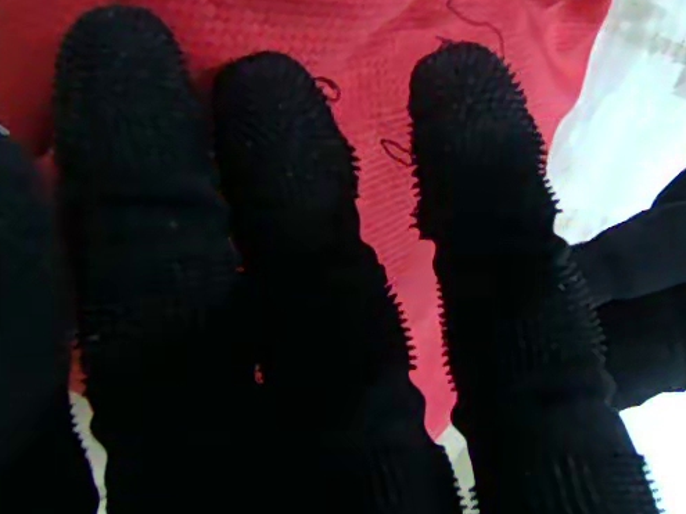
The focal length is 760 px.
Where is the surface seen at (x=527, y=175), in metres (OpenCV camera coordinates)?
(0.026, -0.012, 0.106)

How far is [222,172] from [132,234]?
0.017 meters

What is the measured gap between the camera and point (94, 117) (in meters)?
0.095

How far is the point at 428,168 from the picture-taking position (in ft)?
0.358

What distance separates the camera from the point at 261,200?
0.102m

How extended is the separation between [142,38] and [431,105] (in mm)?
41

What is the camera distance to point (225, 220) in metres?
0.102

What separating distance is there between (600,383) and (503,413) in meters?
0.015

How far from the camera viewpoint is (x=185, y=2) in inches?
4.56

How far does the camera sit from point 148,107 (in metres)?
0.097

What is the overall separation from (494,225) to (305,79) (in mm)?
34

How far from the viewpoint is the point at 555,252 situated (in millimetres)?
106

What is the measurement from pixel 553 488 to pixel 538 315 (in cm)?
2.3

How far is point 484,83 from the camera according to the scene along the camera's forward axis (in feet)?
0.353

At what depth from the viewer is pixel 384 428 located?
95 millimetres

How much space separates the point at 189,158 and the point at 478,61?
4.4 centimetres

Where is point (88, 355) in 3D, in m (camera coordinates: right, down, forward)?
(-0.031, 0.012, 0.095)

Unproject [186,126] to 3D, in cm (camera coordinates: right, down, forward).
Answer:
(-2.0, -1.7, 10.0)
